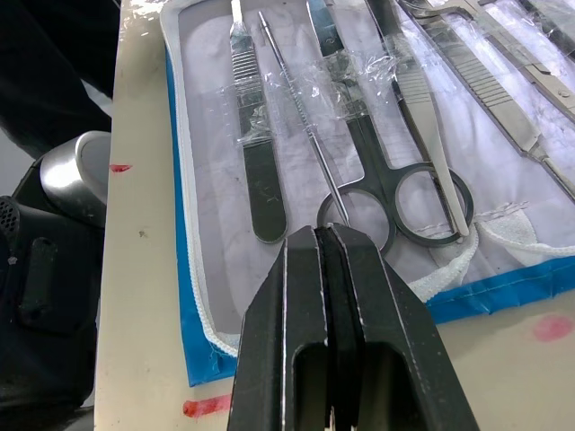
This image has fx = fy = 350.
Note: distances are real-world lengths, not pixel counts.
Q: Checking: how far is point (141,92) from point (133,333)? Round it. Tell me briefly.
A: Between point (141,92) and point (133,333), the distance is 0.10 meters.
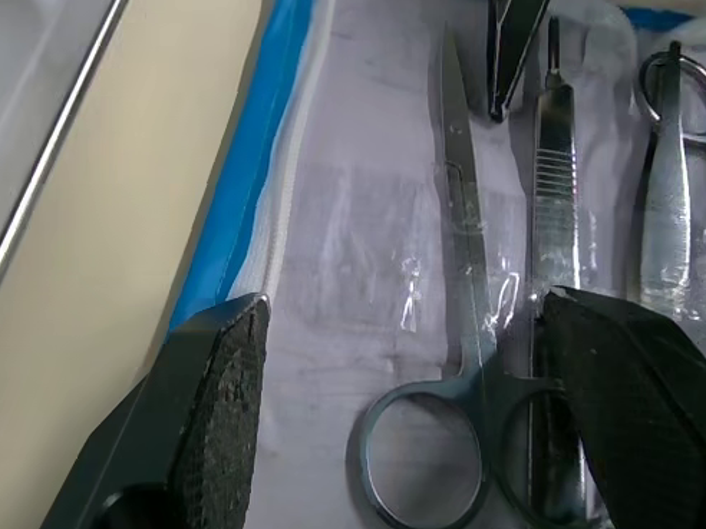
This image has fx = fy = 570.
Q: Checking: how far is point (435,526) from point (353,182)? Round it. Tell me briefly.
A: Between point (435,526) and point (353,182), the distance is 0.07 meters.
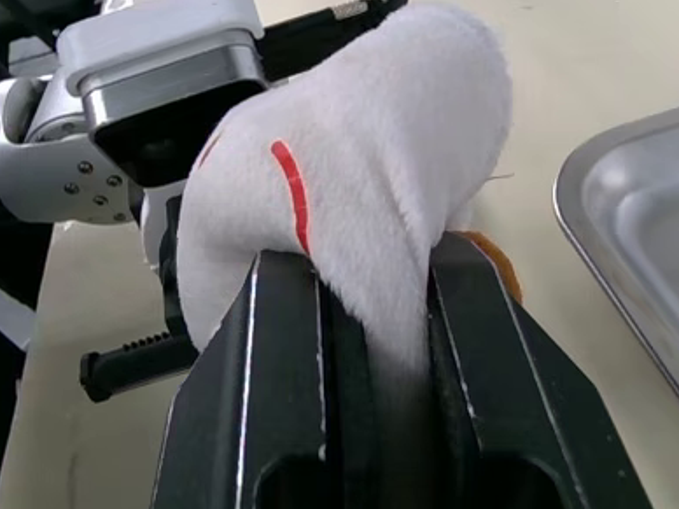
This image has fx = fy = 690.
Q: Checking: how far is point (84,322) from point (602,431)? Round it. Tell me briefly.
A: Between point (84,322) and point (602,431), the distance is 0.28 meters.
